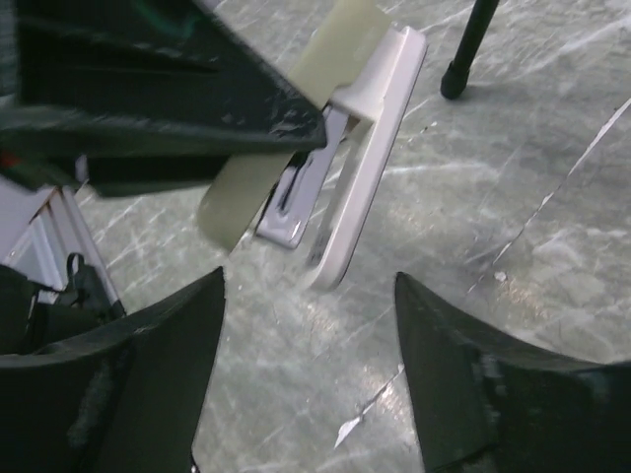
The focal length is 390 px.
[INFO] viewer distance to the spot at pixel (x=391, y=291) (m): 0.27
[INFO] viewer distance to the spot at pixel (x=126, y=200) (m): 0.48
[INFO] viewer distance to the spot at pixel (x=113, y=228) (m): 0.47
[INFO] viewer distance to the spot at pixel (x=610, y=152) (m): 0.23
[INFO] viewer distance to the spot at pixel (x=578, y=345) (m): 0.21
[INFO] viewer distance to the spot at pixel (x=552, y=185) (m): 0.24
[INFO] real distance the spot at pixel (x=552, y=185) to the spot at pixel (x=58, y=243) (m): 0.58
